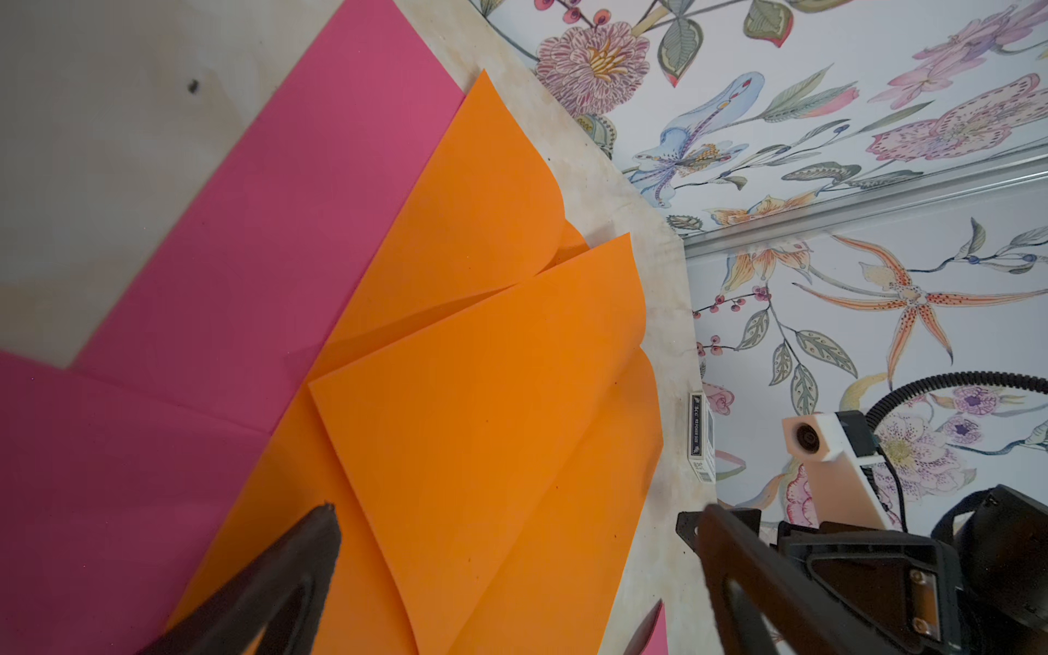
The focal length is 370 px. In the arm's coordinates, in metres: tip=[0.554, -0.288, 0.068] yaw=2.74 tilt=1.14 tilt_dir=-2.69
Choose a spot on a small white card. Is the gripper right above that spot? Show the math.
Small white card: at (702, 436)
Going straight down, the gripper lands at: (395, 506)
Error right in the image ≈ 0.439 m
Error up in the image ≈ 0.017 m
Image right, in the arm's axes = (cos(yaw), sin(yaw)) = (cos(2.74), sin(2.74)) = (-0.920, 0.391)
Image up, in the arm's axes = (-sin(yaw), cos(yaw)) = (-0.391, -0.920)
Move = error right × image right + error up × image up = 0.439 × (-0.920, 0.391) + 0.017 × (-0.391, -0.920) = (-0.411, 0.156) m
Target = tip + move = (0.554, -0.288) + (-0.411, 0.156) = (0.143, -0.132) m
Distance to move = √((-0.411)² + 0.156²) = 0.440 m
Lined up (within 0.02 m)? 0.440 ≥ 0.02, so no
